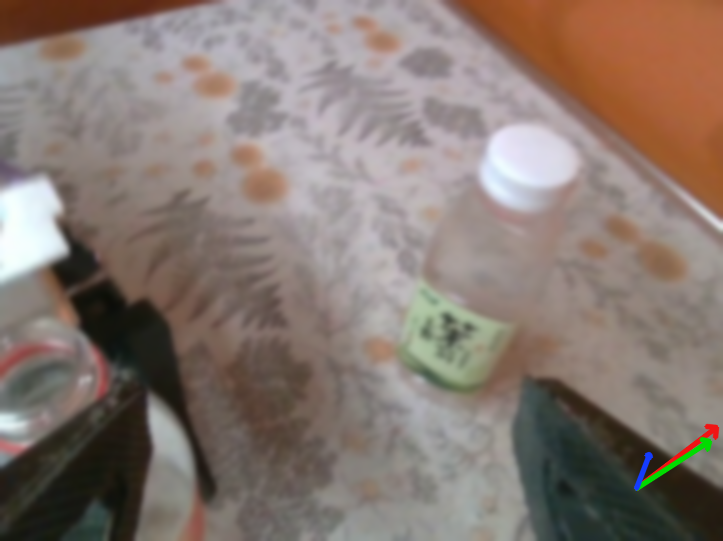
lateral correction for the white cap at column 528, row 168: Right.
